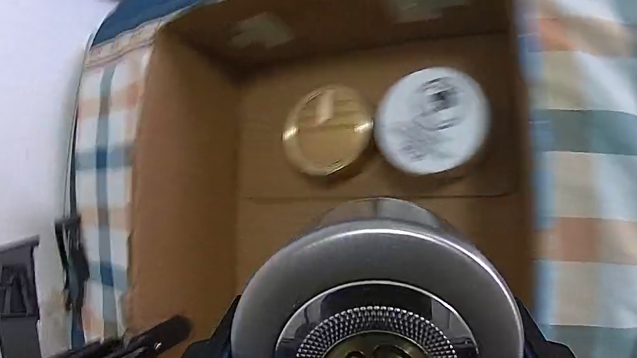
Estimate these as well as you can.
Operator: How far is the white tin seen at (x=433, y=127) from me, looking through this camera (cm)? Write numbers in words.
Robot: twenty-six centimetres
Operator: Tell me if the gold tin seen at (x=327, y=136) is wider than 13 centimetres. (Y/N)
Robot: N
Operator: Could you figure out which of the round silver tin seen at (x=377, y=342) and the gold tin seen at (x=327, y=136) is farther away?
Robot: the gold tin
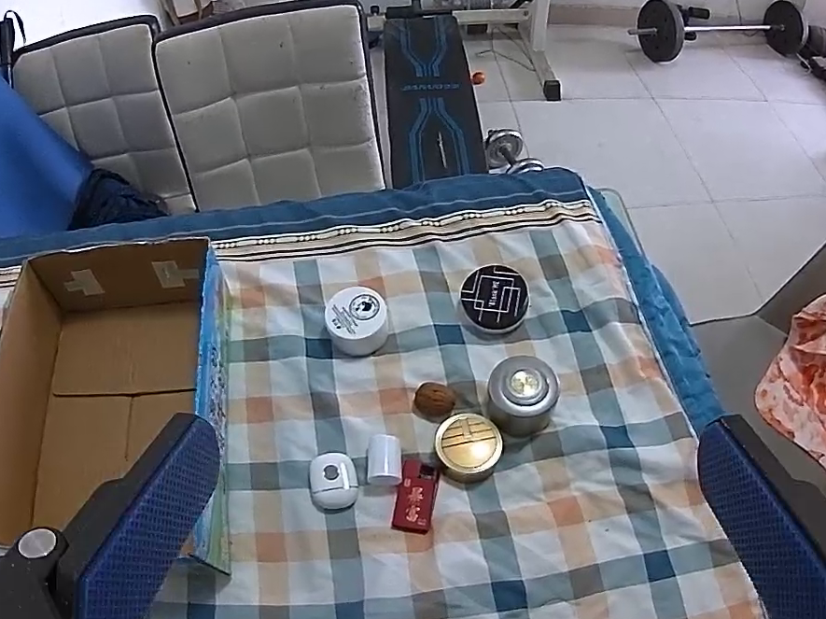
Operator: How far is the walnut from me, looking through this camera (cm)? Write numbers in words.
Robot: fifty-eight centimetres
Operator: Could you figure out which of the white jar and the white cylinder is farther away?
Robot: the white jar
